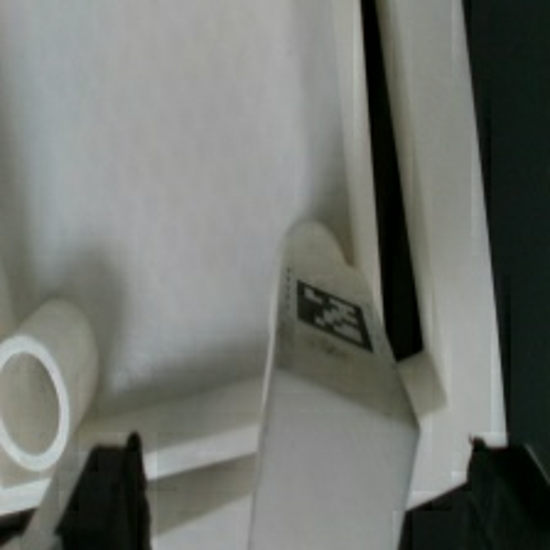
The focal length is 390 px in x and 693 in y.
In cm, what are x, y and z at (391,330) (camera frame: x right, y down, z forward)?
(4.9, 1.4, 16.7)

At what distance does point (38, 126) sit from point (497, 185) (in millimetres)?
189

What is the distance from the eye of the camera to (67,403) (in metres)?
0.150

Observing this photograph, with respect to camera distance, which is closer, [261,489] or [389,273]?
[261,489]

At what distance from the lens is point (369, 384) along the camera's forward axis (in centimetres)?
8.4

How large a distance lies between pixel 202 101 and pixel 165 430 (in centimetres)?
7.7

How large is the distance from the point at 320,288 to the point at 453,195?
0.053 metres

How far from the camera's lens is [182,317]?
0.557ft

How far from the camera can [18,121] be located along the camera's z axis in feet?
0.525

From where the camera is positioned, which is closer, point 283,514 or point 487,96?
point 283,514

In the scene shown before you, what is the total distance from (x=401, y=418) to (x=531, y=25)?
12.5 cm

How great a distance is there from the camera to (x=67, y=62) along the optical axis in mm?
156

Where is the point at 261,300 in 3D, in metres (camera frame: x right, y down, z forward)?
(-0.008, 0.007, 0.168)

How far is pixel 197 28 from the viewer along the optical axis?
15.2 centimetres

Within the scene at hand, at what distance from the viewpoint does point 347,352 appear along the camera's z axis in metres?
0.091

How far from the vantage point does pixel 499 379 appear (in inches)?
5.61

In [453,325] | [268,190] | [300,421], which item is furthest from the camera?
[268,190]

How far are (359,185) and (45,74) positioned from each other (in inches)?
5.10

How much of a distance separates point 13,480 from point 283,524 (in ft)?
0.451

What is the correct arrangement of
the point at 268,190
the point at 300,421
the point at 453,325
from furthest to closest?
the point at 268,190 > the point at 453,325 > the point at 300,421

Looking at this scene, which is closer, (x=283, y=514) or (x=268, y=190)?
(x=283, y=514)

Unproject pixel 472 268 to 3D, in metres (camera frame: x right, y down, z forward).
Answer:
(0.068, 0.000, 0.136)

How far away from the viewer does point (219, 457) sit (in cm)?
15.0
